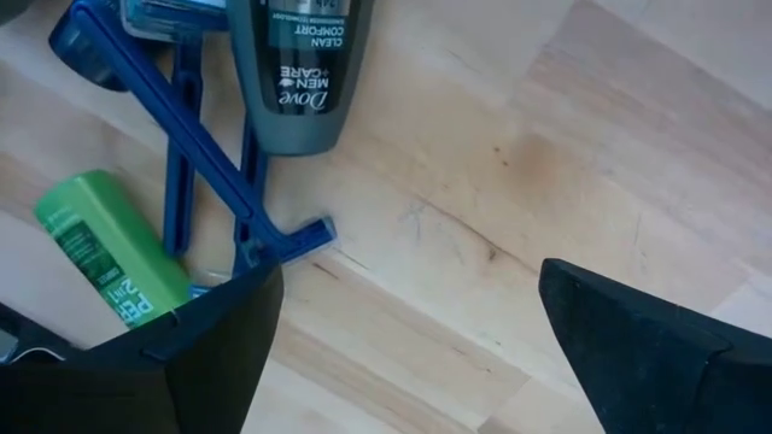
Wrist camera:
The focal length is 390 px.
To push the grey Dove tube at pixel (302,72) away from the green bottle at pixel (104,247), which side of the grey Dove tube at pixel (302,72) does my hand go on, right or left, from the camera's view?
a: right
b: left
b
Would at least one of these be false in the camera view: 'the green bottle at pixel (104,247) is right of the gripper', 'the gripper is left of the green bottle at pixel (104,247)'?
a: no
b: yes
b
